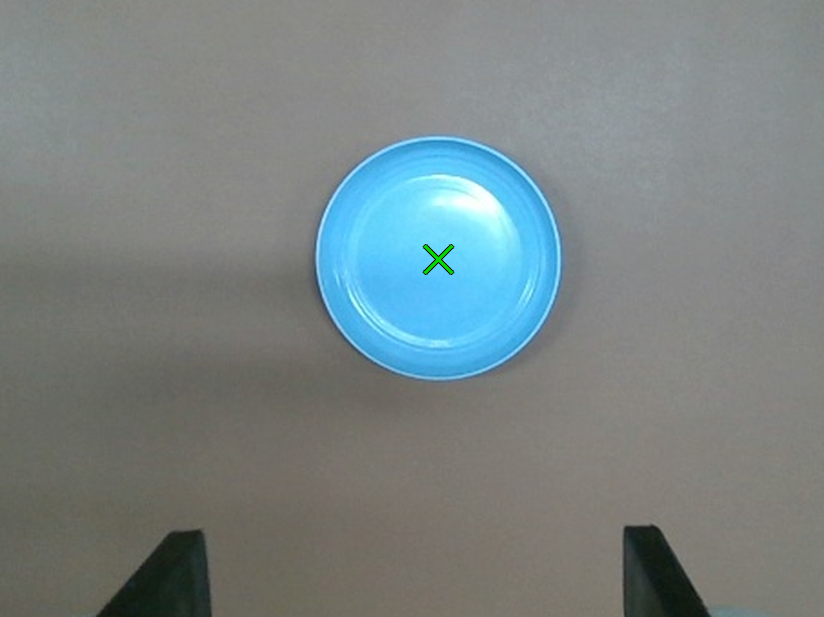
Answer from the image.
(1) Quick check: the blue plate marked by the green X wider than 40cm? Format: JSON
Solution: {"answer": false}
